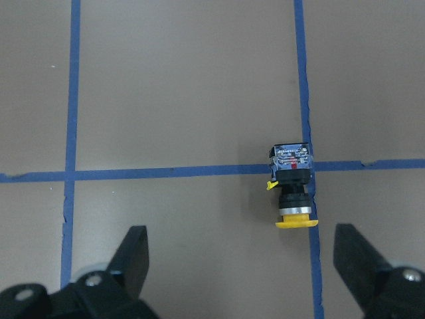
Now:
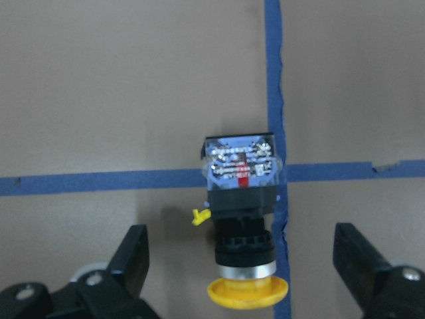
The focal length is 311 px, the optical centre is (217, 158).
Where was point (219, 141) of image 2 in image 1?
[281, 146]
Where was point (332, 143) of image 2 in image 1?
[338, 150]
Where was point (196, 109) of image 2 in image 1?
[264, 132]
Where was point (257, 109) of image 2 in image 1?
[296, 132]
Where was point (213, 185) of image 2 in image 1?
[279, 167]
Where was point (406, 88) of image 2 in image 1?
[378, 121]
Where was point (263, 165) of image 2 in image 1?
[303, 158]
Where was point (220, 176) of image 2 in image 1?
[282, 163]
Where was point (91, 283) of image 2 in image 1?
on the gripper
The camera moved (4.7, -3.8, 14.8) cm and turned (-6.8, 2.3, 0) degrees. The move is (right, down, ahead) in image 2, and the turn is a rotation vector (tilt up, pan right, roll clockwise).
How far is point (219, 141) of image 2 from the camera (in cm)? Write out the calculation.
Match in image 1: (281, 146)
Lens distortion: small
Without the rotation = (281, 146) rotated by (6.8, -2.3, 0) degrees = (269, 109)
Parallax in x = 269 - 219 = 50 px
Pixels from centre = 269 - 217 = 52 px
Depth = (focal length * move right - pixels from centre * move ahead) / parallax = (311 * 4.7 - 52 * 14.8) / 50 = (1461.7 - 769.6) / 50 = 692.1 / 50 = 13.8 cm
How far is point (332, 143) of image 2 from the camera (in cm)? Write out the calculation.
Match in image 1: (338, 150)
Lens distortion: small
Without the rotation = (338, 150) rotated by (6.8, -2.3, 0) degrees = (325, 113)
Parallax in y = 113 - 143 = -30 px
Pixels from centre = 113 - 158 = -45 px
Depth = (focal length * move down - pixels from centre * move ahead) / parallax = (311 * (-3.8) - (-45) * 14.8) / (-30) = (-1181.8 - (-666)) / (-30) = -515.8 / (-30) = 17.2 cm
